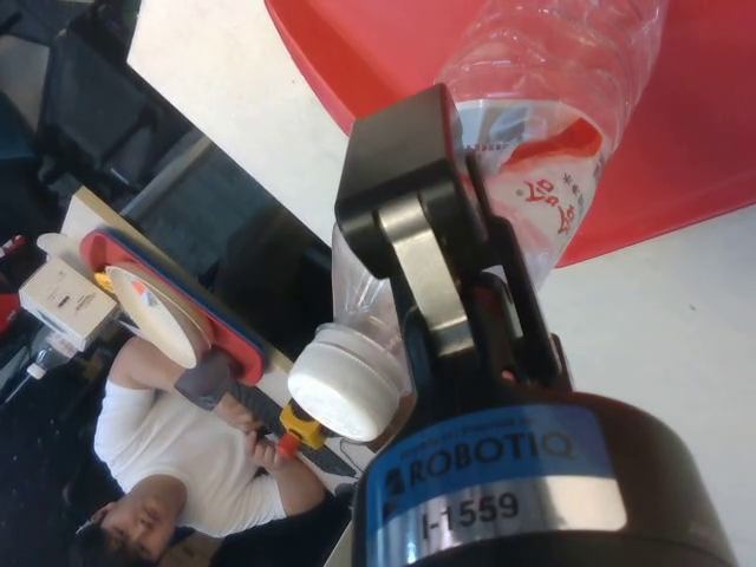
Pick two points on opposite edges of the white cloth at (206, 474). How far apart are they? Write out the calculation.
Physical size ≈ 53.6 cm
Edges: (101, 412), (280, 518)
Apparent size = sqrt((280 - 101)^2 + (518 - 412)^2) = 208 px
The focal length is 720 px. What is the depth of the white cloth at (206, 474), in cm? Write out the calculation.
Depth = focal length * physical size / apparent size = 720 * 53.6 / 208 = 185.5 cm
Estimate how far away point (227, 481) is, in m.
1.890
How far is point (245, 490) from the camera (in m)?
1.914
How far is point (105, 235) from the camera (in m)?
1.176
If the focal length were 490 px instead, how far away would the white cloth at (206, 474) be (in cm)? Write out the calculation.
Depth = focal length * physical size / apparent size = 490 * 53.6 / 208 = 126.3 cm
